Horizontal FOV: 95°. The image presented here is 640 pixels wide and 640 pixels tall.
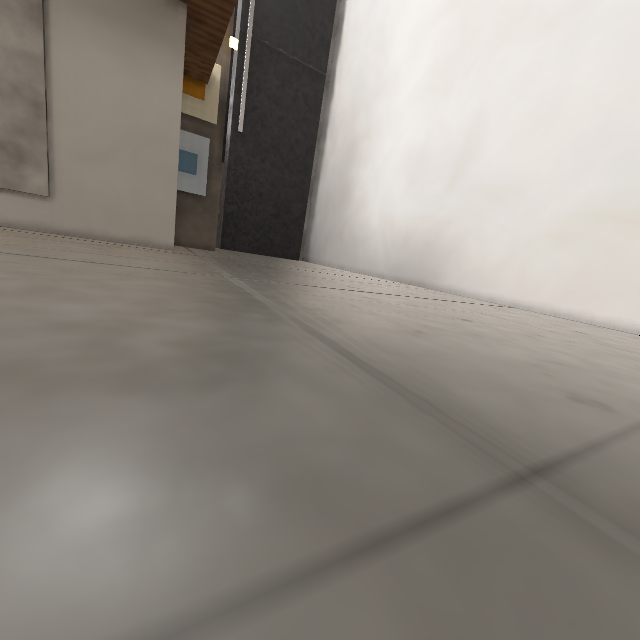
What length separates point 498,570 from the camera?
0.08 meters

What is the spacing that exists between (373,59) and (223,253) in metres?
1.79

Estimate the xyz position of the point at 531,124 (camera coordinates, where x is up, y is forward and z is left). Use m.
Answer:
(0.787, 1.172, -0.852)

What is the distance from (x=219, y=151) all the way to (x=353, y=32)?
1.70 m

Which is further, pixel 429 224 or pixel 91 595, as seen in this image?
pixel 429 224

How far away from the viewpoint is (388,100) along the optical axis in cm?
192.0

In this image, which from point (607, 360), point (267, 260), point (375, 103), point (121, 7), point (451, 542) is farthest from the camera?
point (375, 103)

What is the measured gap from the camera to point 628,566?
0.289 feet

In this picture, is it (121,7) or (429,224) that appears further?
(429,224)

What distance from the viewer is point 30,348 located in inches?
6.36

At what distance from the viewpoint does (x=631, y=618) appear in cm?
7.3

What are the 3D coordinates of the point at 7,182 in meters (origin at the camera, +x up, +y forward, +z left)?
(0.435, 0.919, 0.988)

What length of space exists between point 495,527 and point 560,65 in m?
1.66

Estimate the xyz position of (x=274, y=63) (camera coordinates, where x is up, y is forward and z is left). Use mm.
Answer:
(1994, 2261, 354)

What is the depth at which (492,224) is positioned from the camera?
1293 millimetres

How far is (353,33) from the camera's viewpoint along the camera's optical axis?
2.31 m

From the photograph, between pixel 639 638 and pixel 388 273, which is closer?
pixel 639 638

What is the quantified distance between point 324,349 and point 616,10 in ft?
5.26

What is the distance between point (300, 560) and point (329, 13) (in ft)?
11.19

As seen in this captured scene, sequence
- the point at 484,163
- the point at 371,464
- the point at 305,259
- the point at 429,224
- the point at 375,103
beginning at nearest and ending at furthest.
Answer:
the point at 371,464, the point at 484,163, the point at 429,224, the point at 375,103, the point at 305,259

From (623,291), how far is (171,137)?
164.4 cm

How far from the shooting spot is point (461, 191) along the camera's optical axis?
143.2cm

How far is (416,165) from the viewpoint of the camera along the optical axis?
5.542 feet
